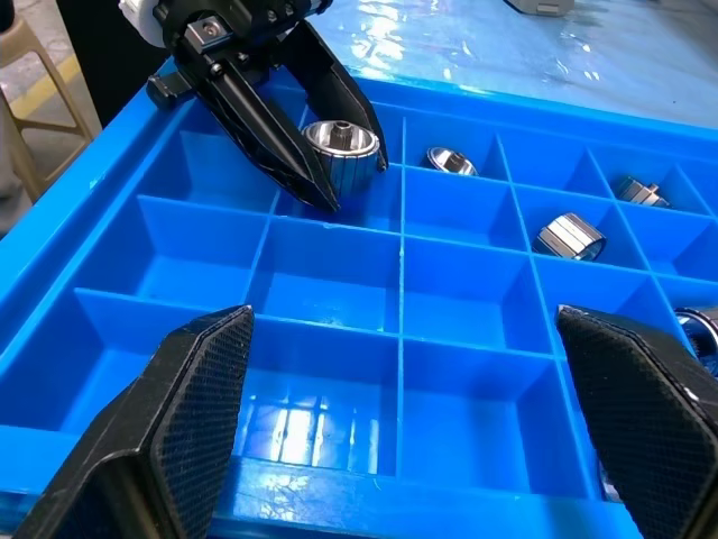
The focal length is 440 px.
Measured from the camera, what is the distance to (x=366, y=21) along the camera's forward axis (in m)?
0.443

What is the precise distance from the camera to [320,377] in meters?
0.163

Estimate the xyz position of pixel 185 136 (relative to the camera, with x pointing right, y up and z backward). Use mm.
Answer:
(-79, 63, -202)

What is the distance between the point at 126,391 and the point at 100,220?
0.109m

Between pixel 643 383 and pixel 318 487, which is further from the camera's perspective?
pixel 318 487

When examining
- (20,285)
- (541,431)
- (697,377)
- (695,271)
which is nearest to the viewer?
(697,377)

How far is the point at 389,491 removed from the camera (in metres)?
0.094

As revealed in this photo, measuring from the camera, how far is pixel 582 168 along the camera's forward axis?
0.235 meters

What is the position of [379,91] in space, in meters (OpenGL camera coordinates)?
(0.013, 0.094, -0.228)

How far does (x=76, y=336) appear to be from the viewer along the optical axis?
5.42 inches

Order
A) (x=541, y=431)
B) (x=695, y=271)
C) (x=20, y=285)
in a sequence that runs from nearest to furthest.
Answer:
(x=20, y=285) < (x=541, y=431) < (x=695, y=271)

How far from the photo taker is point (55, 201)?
5.58 inches

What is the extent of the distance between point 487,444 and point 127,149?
0.570 ft

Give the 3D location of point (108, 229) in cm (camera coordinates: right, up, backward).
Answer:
(-8.7, 1.5, -15.3)

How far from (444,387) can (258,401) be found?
0.219ft

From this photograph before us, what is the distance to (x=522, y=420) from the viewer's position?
157 mm

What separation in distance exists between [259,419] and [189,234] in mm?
80

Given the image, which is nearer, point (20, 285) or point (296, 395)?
point (20, 285)

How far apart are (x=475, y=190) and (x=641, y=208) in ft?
0.252

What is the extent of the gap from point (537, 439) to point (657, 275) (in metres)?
0.089

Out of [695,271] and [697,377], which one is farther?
[695,271]

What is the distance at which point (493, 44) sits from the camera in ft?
1.457

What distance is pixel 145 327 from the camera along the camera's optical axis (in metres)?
0.145
